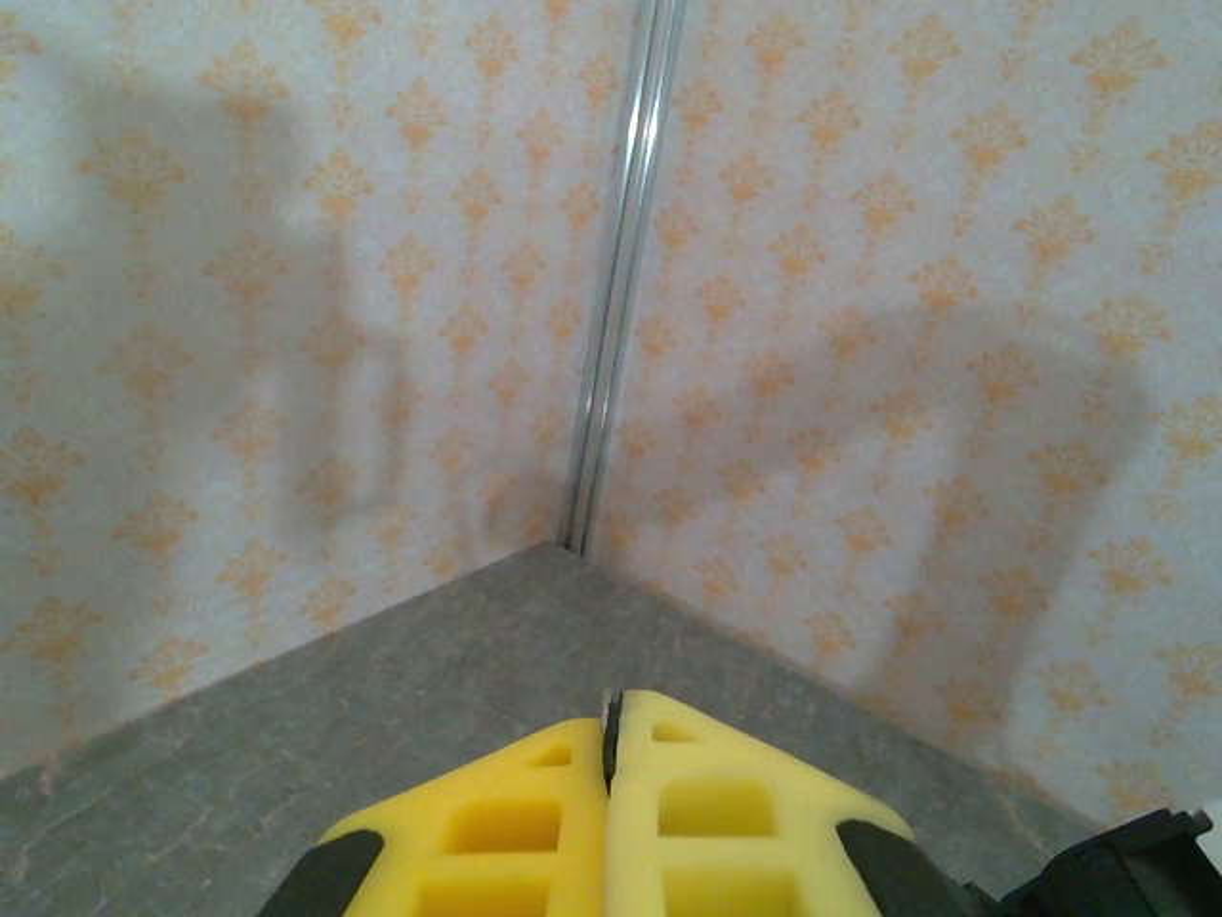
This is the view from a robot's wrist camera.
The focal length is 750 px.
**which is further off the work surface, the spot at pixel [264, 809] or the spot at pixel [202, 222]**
the spot at pixel [202, 222]

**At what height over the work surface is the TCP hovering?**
39.5 centimeters

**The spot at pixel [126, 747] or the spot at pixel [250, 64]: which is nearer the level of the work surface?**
the spot at pixel [126, 747]

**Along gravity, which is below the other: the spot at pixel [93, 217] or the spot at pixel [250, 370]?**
the spot at pixel [250, 370]

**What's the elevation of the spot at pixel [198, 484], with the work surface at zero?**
18.1 centimeters

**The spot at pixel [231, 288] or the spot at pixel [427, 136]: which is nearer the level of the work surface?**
the spot at pixel [231, 288]

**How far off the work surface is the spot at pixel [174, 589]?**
9.8 centimeters

